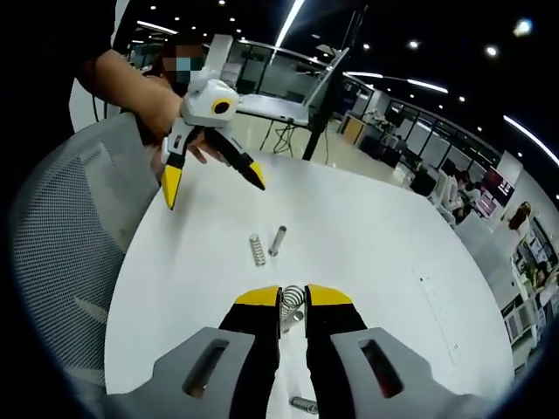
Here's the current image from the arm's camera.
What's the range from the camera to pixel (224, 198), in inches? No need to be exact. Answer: 14
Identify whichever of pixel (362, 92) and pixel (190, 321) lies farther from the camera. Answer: pixel (362, 92)
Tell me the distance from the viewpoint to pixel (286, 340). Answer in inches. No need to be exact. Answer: 7
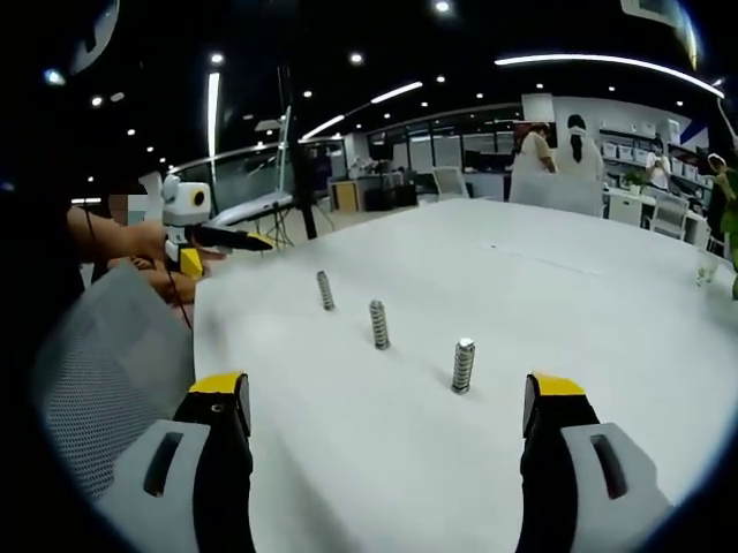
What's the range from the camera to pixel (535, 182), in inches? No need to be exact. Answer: 37
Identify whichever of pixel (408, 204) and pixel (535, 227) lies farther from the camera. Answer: pixel (408, 204)
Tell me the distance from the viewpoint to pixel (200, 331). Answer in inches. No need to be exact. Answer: 13
